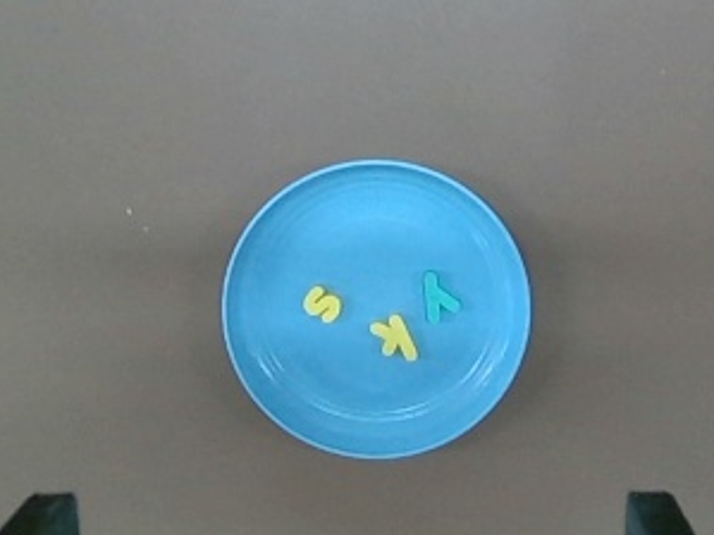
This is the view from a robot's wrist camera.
Q1. How much distance separates the camera from the blue plate at (359,404)?
A1. About 63.2cm from the camera.

Q2. Work out how far the surface at (431,402) is from the blue plate at (359,404).
A2. approx 4.8cm

Q3. Camera distance of the surface at (431,402)?
A3. Somewhere near 62.8cm.

Q4. distance camera the surface at (101,247)
A4. The depth is 62.3cm.

Q5. Not the pixel distance, the real one: how far is the surface at (101,247) from the surface at (426,158)?
A5. Best guess: 22.2cm.

Q6. distance from camera to the surface at (161,149)?
A6. About 60.5cm from the camera.

Q7. From the camera, how far is the surface at (75,428)?
A7. Close to 65.5cm.

Q8. Has the surface at (426,158) got more than 100cm of space between it and the camera? Return a boolean.
A8. false

